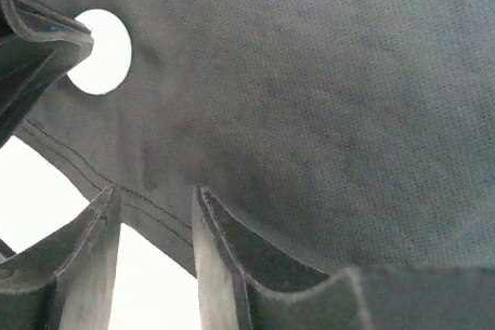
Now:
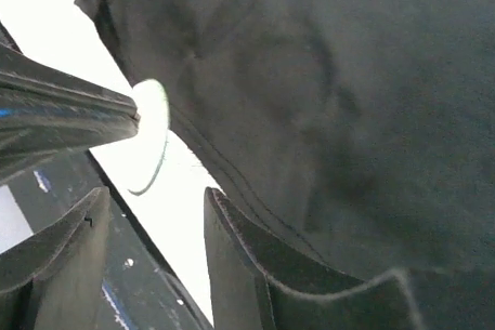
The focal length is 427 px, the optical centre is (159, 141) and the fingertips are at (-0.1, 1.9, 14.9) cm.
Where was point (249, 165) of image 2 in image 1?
[82, 141]
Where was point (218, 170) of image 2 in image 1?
[55, 156]
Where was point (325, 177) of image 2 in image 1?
[150, 134]
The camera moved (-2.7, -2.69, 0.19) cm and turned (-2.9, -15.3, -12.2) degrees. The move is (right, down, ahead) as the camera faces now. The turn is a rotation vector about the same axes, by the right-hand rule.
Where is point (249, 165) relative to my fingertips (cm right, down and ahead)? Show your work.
In image 1: (82, 141)
Lens distortion: small
Corrected for the turn = (82, 141) rotated by (2.9, 15.3, 12.2) degrees = (200, 115)
Disparity in y = 115 - 165 = -50 px
Pixels from centre = 115 - 141 = -26 px
Depth = (focal length × move down - pixels from centre × move ahead) / disparity = (427 × (-2.69) - (-26) × 0.19) / (-50) = (-1148.63 - (-4.94)) / (-50) = -1143.69 / (-50) = 22.9 cm
Right of the camera = (x - centre x) × depth / focal length = (249 - 159) × 22.9 / 427 = 4.8 cm
Down from the camera = (y - centre y) × depth / focal length = (165 - 141) × 22.9 / 427 = 1.3 cm
Offset = (right, down, depth) - fingertips = (4.8, 1.3, 22.9) - (-0.1, 1.9, 14.9) = (4.9, -0.6, 8.0) cm
Would the fingertips close on that exact spot? no
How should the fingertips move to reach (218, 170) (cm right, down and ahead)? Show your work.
In image 1: (55, 156)
Lens distortion: small
Corrected for the turn = (55, 156) rotated by (2.9, 15.3, 12.2) degrees = (172, 125)
Disparity in x = 172 - 218 = -46 px
Pixels from centre = 172 - 159 = 13 px
Depth = (focal length × move right - pixels from centre × move ahead) / disparity = (427 × (-2.7) - 13 × 0.19) / (-46) = (-1152.9 - 2.47) / (-46) = -1155.37 / (-46) = 25.1 cm
Right of the camera = (x - centre x) × depth / focal length = (218 - 159) × 25.1 / 427 = 3.5 cm
Down from the camera = (y - centre y) × depth / focal length = (170 - 141) × 25.1 / 427 = 1.7 cm
Offset = (right, down, depth) - fingertips = (3.5, 1.7, 25.1) - (-0.1, 1.9, 14.9) = (3.6, -0.2, 10.2) cm
Would the fingertips close on that exact spot? no
